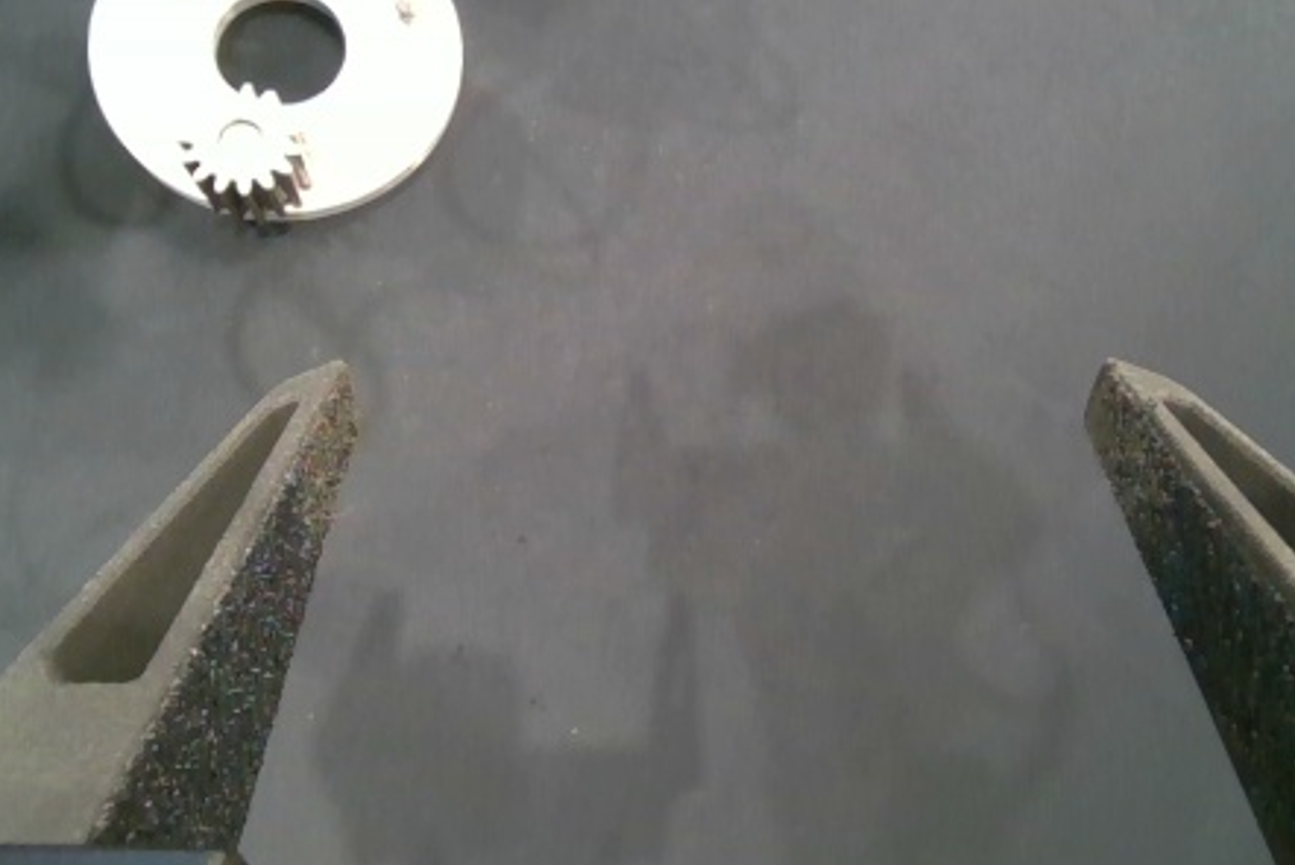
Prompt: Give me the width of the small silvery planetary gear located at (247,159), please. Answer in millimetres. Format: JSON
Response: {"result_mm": 39}

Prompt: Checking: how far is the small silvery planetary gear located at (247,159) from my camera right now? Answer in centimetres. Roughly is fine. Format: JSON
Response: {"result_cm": 34}

